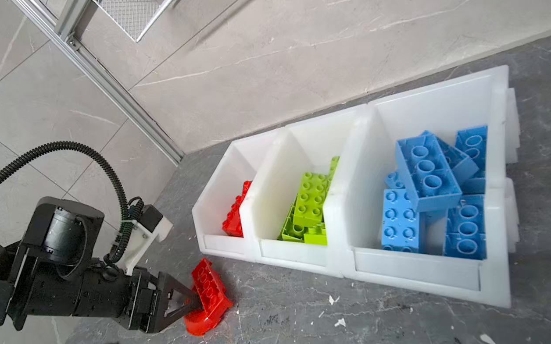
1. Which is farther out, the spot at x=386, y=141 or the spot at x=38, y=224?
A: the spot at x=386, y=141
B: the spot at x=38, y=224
A
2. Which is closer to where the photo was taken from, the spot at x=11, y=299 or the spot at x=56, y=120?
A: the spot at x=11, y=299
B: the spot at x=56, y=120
A
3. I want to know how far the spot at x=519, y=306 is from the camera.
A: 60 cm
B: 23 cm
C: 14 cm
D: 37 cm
B
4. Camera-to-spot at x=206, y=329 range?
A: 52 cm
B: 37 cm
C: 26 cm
B
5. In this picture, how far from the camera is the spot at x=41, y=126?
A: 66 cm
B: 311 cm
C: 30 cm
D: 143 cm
A
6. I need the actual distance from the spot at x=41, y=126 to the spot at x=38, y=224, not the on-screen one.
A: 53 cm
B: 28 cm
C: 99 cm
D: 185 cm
A
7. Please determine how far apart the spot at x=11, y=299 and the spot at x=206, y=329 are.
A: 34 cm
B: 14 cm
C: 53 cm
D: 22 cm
D
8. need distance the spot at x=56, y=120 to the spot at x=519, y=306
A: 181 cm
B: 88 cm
B
